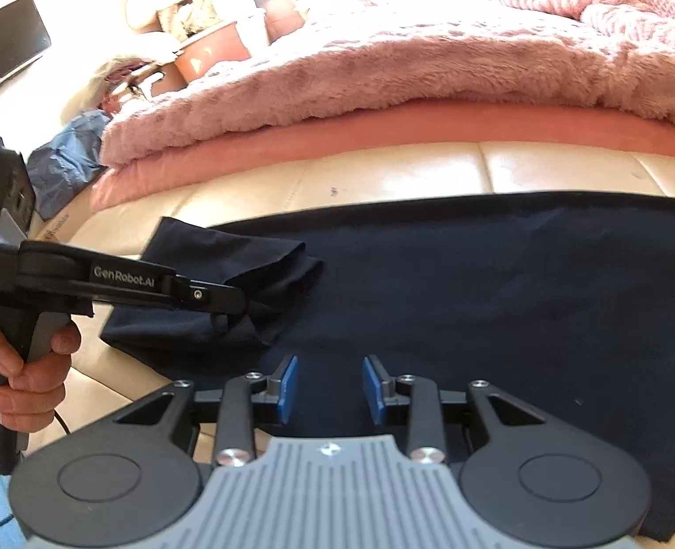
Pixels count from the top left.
Looking through the camera, the spot at (494, 406) is about 7.9cm away.
The distance from the camera to the spot at (89, 108) is 108.4cm.
Comparing the spot at (608, 321) with the spot at (267, 146), the nearer to the camera is the spot at (608, 321).
Looking at the spot at (445, 235) and the spot at (407, 157), the one further back is the spot at (407, 157).
The spot at (519, 323) appears at a camera distance of 16.7cm.
